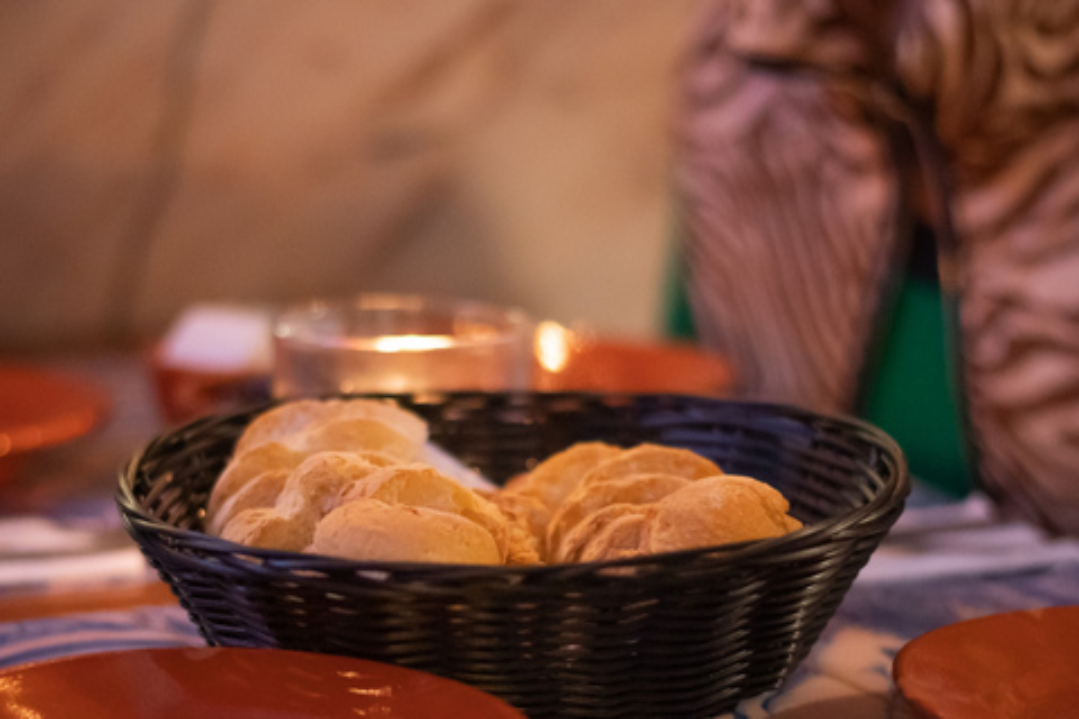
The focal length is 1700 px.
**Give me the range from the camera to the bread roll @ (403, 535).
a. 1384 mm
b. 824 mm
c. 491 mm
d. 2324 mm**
c

